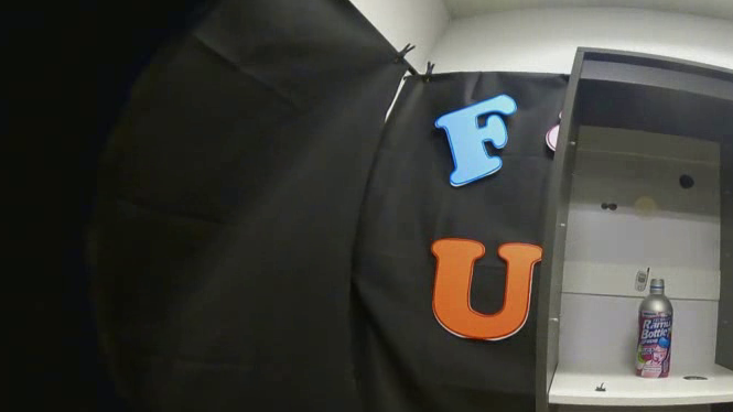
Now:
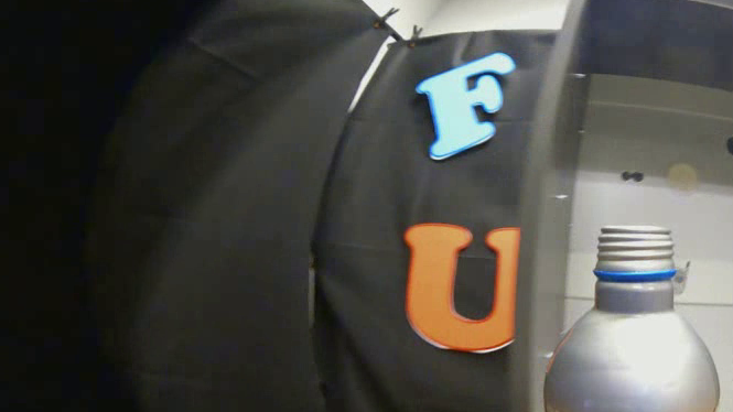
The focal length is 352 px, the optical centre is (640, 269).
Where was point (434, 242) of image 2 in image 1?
[455, 253]
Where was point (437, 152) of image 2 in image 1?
[455, 180]
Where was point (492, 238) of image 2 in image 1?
[502, 250]
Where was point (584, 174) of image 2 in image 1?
[574, 205]
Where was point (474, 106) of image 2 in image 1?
[484, 141]
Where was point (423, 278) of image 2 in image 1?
[446, 281]
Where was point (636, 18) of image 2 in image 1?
[611, 93]
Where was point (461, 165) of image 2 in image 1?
[475, 192]
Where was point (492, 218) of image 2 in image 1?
[502, 235]
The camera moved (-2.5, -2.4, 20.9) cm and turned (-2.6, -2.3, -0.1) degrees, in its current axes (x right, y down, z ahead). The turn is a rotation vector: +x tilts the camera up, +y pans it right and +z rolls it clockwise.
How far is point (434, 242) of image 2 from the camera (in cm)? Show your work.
In image 1: (455, 253)
Lens distortion: too large to triangulate
Depth ≈ 63.3 cm
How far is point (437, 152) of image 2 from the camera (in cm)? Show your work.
In image 1: (455, 180)
Lens distortion: too large to triangulate
Depth ≈ 66.8 cm
